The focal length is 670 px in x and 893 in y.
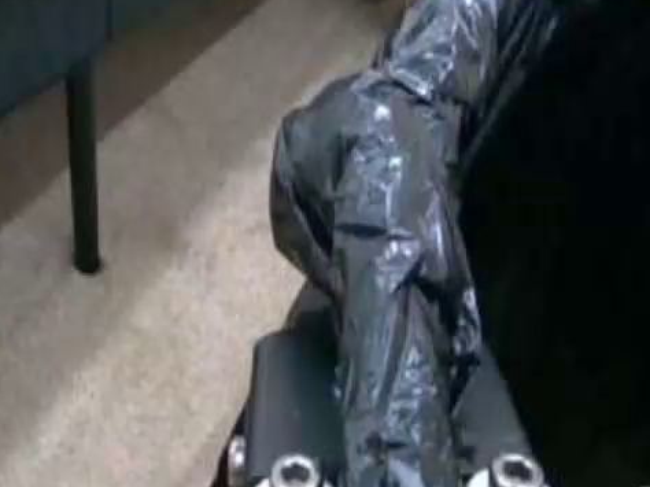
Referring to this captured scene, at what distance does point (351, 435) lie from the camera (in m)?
0.091

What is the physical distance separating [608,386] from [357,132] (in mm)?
152

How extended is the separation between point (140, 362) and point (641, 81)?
51.6 cm

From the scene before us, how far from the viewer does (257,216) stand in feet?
2.574

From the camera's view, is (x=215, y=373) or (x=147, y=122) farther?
(x=147, y=122)

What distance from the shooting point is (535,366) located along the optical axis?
22.1 centimetres

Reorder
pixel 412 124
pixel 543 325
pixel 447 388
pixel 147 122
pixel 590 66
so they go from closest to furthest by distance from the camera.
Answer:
pixel 447 388
pixel 412 124
pixel 590 66
pixel 543 325
pixel 147 122

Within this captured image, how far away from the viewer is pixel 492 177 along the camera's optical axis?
17.4 centimetres

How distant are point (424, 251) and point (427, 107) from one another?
0.027 metres

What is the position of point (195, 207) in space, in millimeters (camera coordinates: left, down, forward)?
(149, -30, 768)

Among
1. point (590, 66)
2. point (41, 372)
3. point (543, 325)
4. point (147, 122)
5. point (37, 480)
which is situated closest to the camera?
point (590, 66)

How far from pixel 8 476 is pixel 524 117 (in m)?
0.486

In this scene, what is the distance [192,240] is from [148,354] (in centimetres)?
14.0

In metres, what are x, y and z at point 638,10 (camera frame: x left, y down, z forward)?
(-0.074, -0.041, 0.164)

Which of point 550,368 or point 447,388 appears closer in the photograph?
point 447,388

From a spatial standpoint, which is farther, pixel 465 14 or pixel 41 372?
pixel 41 372

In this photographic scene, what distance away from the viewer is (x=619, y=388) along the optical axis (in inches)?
9.00

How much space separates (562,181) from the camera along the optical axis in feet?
0.616

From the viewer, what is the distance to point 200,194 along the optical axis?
78.7 centimetres

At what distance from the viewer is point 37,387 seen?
1.869 feet

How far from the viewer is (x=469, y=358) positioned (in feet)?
0.354

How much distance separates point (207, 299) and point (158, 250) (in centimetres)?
7.6

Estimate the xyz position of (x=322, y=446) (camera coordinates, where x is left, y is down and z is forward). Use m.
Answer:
(0.000, 0.023, 0.101)
